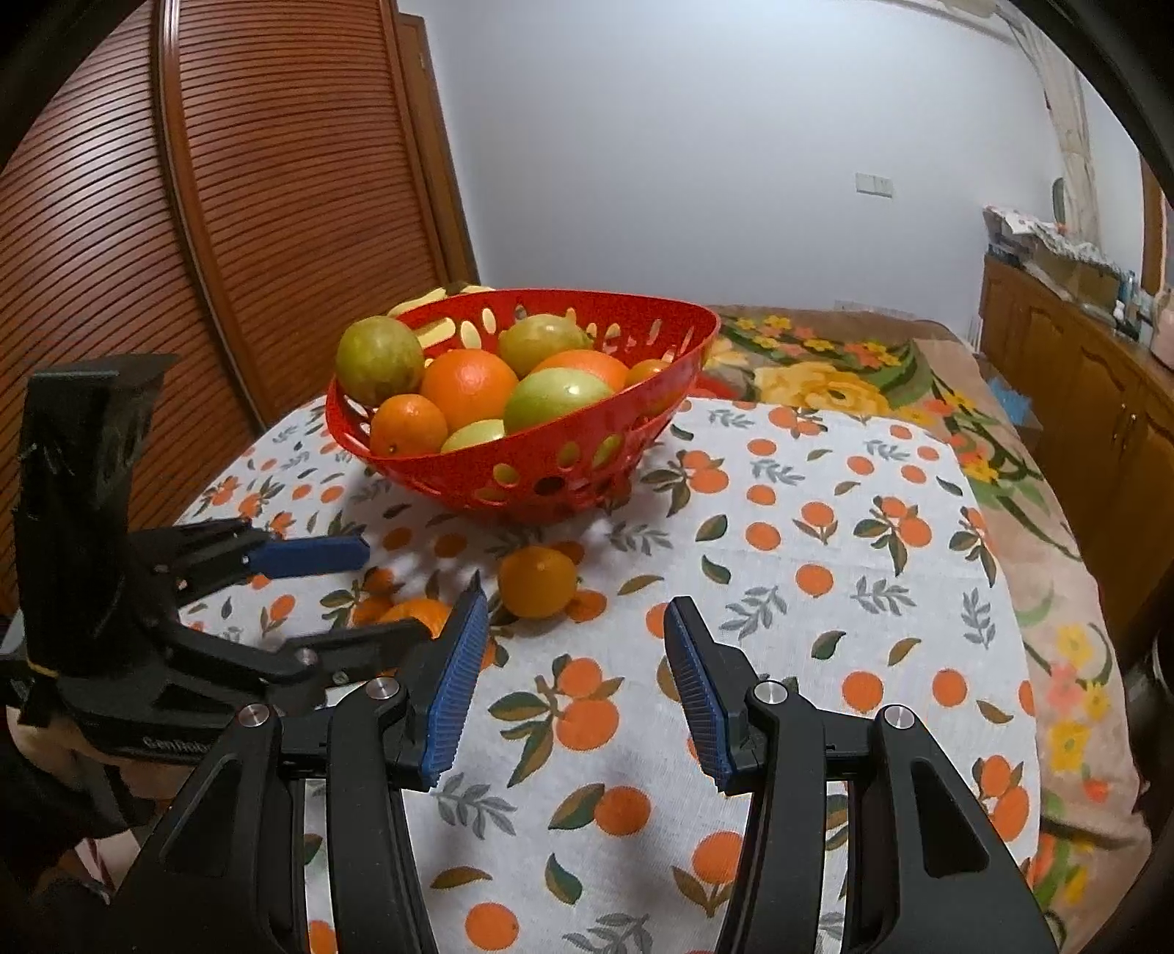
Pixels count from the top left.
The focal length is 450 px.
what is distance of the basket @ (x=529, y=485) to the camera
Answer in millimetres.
198 mm

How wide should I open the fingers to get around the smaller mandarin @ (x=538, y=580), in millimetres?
37 mm

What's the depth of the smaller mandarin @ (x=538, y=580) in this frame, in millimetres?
202 mm

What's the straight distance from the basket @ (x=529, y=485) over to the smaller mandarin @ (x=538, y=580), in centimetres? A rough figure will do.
4 cm

